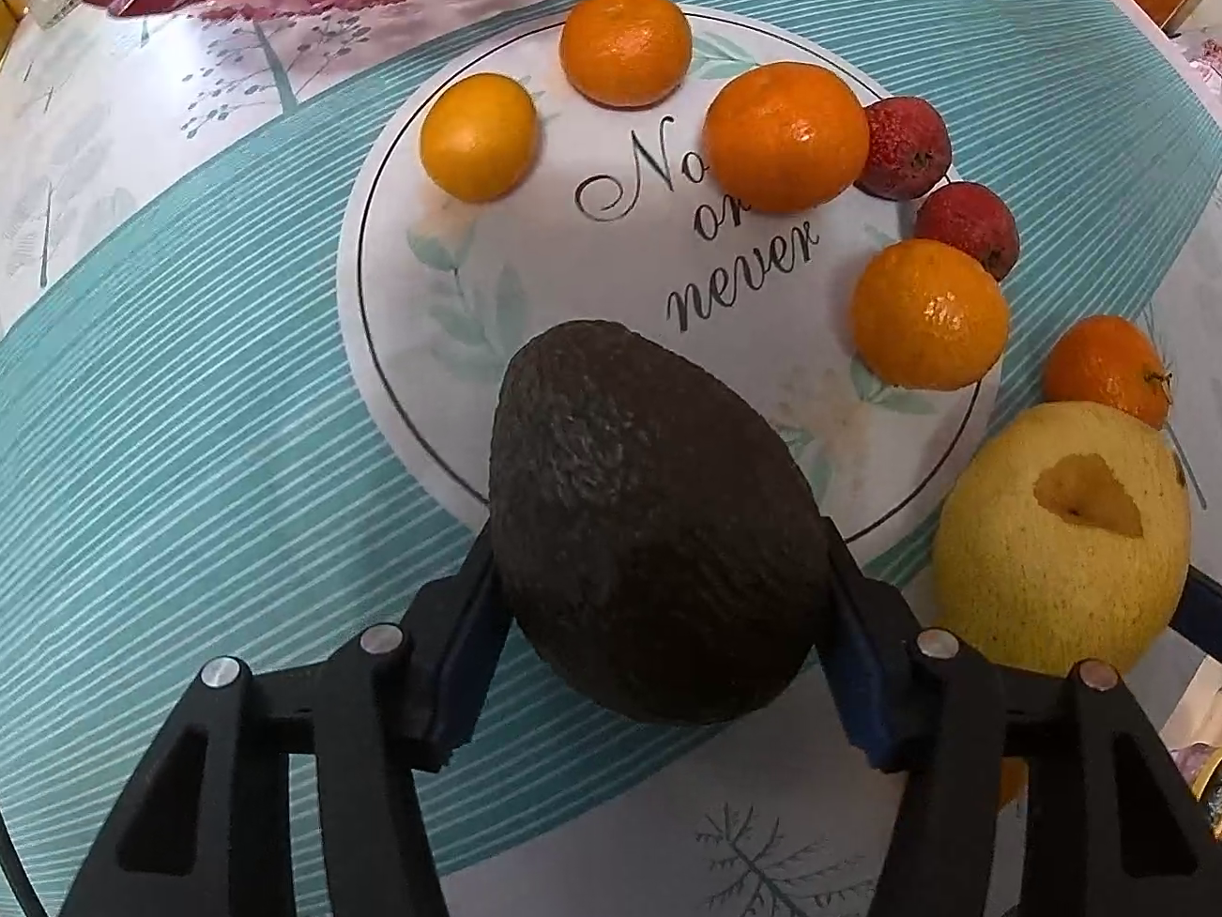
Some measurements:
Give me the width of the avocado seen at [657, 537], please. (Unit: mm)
Looks like 55 millimetres.
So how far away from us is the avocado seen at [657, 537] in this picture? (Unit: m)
0.079 metres.
